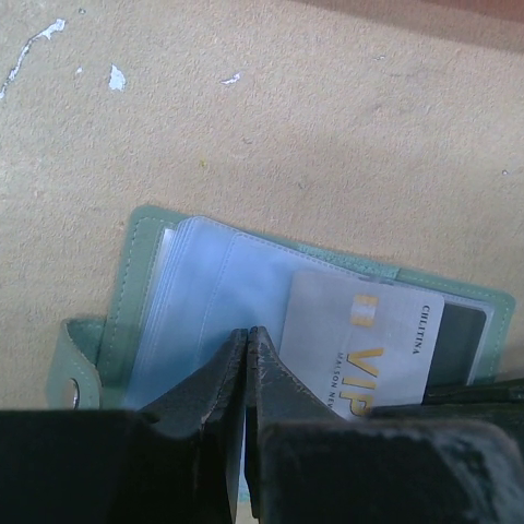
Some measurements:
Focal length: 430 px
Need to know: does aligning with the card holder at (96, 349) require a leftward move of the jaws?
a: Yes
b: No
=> a: Yes
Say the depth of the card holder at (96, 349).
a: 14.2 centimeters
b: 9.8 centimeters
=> a: 14.2 centimeters
